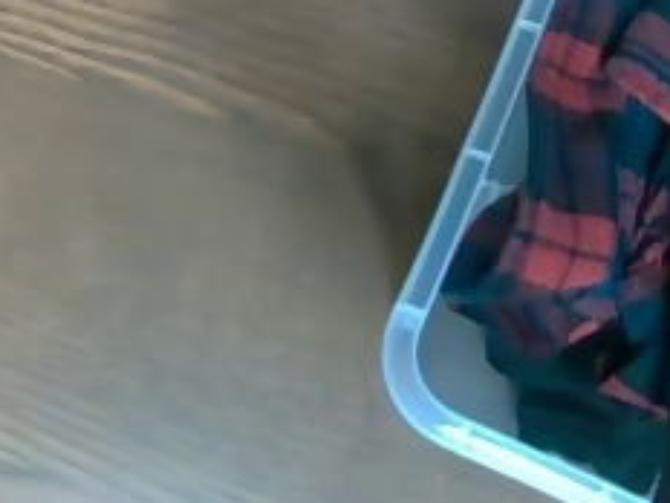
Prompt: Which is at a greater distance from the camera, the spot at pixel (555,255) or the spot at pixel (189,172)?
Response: The spot at pixel (189,172), by depth.

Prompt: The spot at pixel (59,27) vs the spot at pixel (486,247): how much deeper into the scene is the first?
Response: Roughly 0.130 m farther from the camera.

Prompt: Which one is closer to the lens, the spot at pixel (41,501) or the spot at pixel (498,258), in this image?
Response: The spot at pixel (498,258) is closest.

